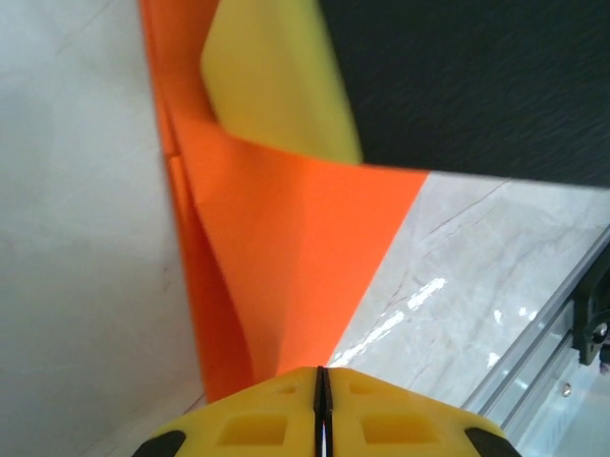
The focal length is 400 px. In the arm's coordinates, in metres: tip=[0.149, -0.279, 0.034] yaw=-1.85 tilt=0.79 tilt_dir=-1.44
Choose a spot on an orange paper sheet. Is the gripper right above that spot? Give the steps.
Orange paper sheet: pixel (286, 234)
Going straight down, the gripper lands at: (272, 359)
Offset right in the image ≈ 0.004 m
Offset up in the image ≈ 0.033 m
Image right, in the arm's axes = (cos(yaw), sin(yaw)) = (cos(-1.85), sin(-1.85)) = (-0.276, -0.961)
Image up, in the arm's axes = (-sin(yaw), cos(yaw)) = (0.961, -0.276)
Move = offset right * image right + offset up * image up = 0.004 * (-0.276, -0.961) + 0.033 * (0.961, -0.276) = (0.031, -0.013) m
Target = tip + move = (0.149, -0.279) + (0.031, -0.013) = (0.180, -0.292) m
Length of the move = sqrt(0.031^2 + (-0.013)^2) = 0.034 m
Lined up (within 0.02 m)? 0.034 >= 0.02, so no
